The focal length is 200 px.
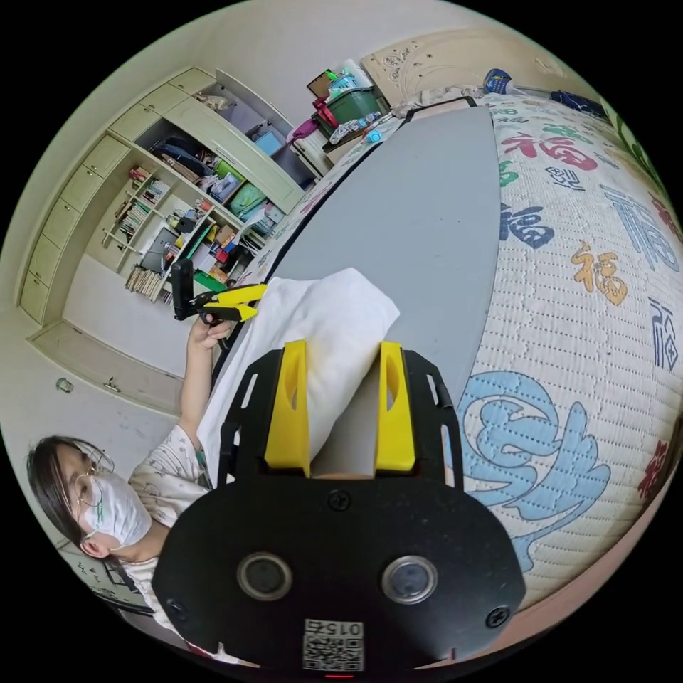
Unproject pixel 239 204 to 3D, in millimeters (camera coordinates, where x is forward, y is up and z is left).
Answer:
(2287, 2066, 1497)

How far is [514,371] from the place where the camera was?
5.91 inches

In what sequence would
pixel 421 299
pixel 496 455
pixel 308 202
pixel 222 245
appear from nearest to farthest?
pixel 496 455 → pixel 421 299 → pixel 308 202 → pixel 222 245

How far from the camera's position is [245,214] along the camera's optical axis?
243.4 centimetres

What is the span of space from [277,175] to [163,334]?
3.233 metres

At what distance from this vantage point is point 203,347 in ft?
1.582

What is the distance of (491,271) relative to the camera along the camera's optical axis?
192 millimetres

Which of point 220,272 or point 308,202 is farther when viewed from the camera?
point 220,272

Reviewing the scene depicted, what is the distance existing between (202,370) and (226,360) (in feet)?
0.270

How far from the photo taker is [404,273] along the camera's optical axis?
0.263m

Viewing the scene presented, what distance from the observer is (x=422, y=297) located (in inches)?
9.13

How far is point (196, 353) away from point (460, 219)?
2.220ft

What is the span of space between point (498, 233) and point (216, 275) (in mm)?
3473

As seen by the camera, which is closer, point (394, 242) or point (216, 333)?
point (394, 242)

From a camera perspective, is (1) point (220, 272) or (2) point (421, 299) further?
(1) point (220, 272)

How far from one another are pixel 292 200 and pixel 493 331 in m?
3.517

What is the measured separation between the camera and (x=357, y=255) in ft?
1.130

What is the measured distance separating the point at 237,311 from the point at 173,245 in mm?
2999

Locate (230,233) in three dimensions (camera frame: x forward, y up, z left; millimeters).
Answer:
(2399, 1649, 1627)

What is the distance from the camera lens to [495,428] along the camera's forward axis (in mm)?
143

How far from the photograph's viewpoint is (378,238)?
0.331 metres

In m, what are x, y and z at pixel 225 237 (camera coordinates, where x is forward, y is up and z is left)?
(2.397, 1.574, 1.686)

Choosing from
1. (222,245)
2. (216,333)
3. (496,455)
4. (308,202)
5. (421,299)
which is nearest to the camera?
(496,455)
